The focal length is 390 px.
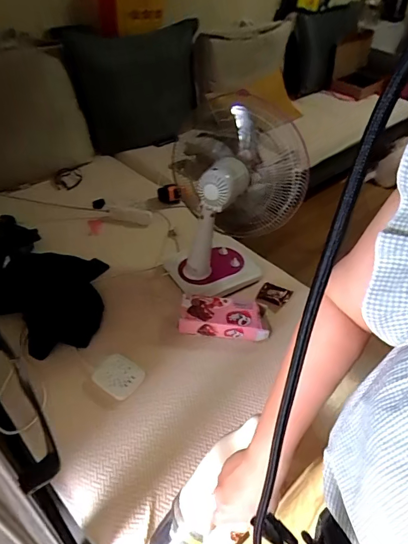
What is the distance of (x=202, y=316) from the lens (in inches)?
44.48

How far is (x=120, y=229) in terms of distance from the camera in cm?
146.4

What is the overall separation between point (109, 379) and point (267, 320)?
0.490 meters

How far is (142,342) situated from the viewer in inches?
46.93

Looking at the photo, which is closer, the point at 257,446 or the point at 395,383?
the point at 395,383

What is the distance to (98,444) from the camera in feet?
2.937

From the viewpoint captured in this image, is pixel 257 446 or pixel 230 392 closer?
pixel 257 446

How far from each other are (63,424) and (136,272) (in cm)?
54.7

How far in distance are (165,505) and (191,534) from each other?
26.2 cm

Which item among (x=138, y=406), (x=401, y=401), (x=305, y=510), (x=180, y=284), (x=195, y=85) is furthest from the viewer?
(x=195, y=85)

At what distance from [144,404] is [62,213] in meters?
0.865

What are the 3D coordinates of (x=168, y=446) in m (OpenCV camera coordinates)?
(-0.085, 0.414, 0.913)

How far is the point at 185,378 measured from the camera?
3.394ft

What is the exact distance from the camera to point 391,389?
30.9 cm

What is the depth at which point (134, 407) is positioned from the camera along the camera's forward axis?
3.167 ft

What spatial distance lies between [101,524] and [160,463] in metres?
0.166

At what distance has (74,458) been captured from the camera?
88.1 cm

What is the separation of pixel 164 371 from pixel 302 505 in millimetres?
542

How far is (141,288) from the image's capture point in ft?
4.113

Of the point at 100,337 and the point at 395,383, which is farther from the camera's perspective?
the point at 100,337

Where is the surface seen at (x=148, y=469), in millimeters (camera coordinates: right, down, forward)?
(-127, 447, 874)

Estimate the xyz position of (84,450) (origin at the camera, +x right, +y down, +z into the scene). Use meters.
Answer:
(-0.275, 0.412, 0.889)

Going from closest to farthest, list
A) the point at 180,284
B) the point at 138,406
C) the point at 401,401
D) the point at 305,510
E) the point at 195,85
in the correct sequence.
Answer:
1. the point at 401,401
2. the point at 305,510
3. the point at 138,406
4. the point at 180,284
5. the point at 195,85
